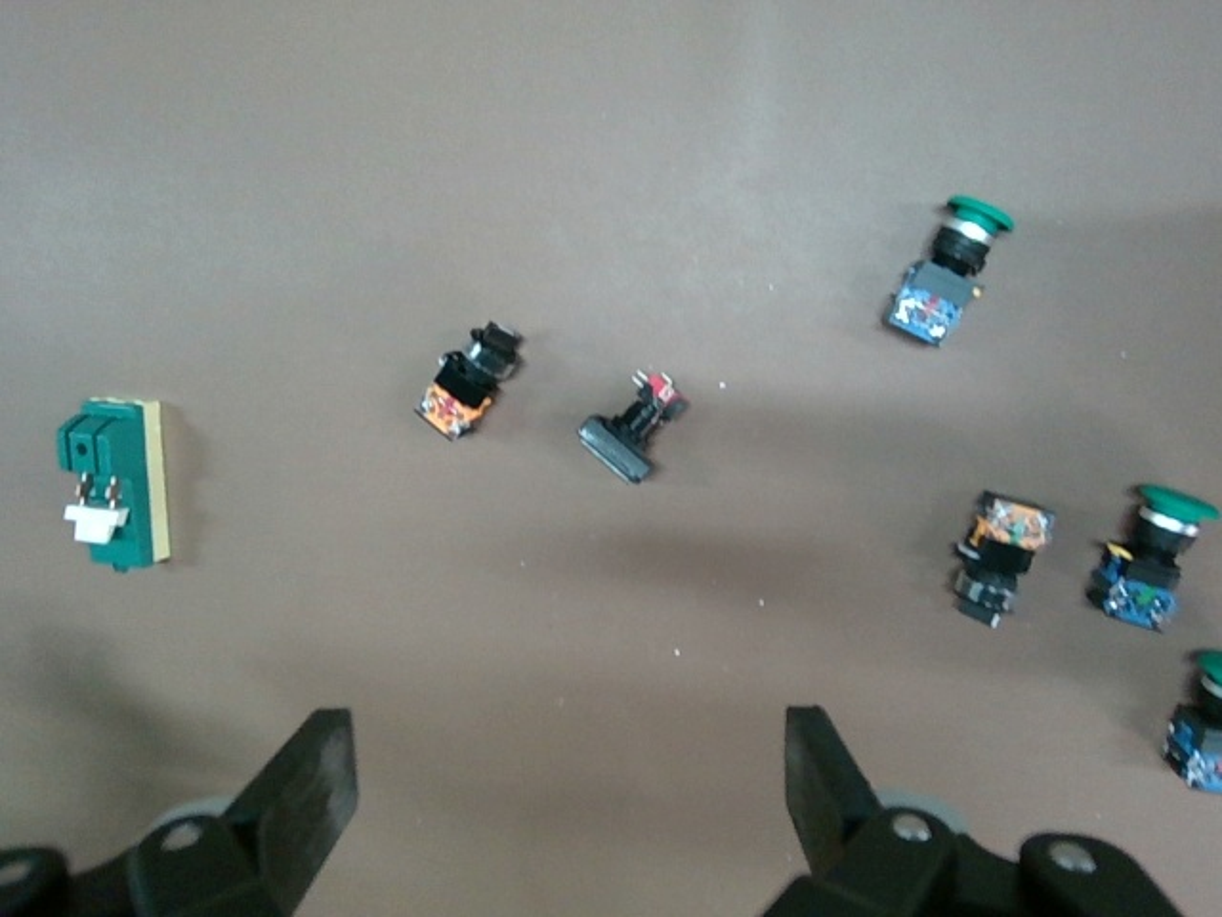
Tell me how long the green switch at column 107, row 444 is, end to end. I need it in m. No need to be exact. 0.12 m
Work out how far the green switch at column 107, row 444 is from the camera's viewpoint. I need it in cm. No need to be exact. 50 cm
